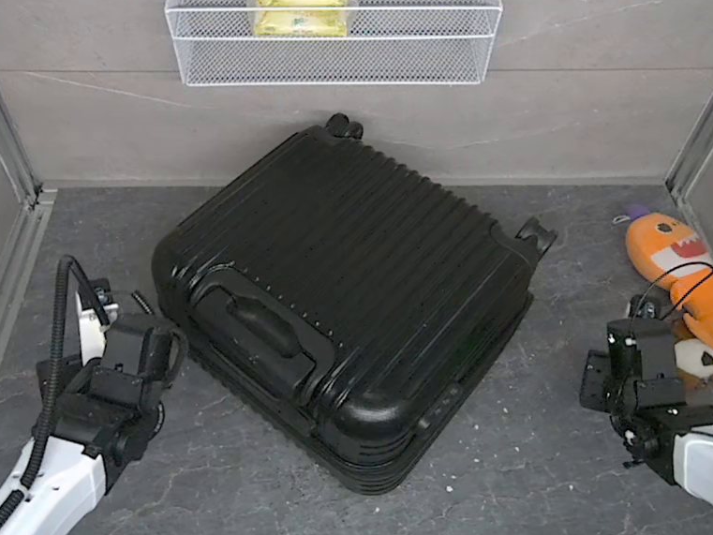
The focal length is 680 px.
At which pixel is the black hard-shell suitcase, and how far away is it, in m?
(336, 291), 0.808 m
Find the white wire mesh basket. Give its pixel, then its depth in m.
(270, 22), 0.881 m
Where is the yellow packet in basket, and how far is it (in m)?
(289, 1), 0.895 m
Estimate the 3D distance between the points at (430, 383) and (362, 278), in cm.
14.7
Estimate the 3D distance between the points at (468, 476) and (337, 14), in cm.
63.2
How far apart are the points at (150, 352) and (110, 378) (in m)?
0.042
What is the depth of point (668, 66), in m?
1.089
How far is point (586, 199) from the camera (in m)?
1.220
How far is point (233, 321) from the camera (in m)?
0.817
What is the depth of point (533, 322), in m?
1.047
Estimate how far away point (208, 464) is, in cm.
90.7
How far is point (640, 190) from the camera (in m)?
1.228
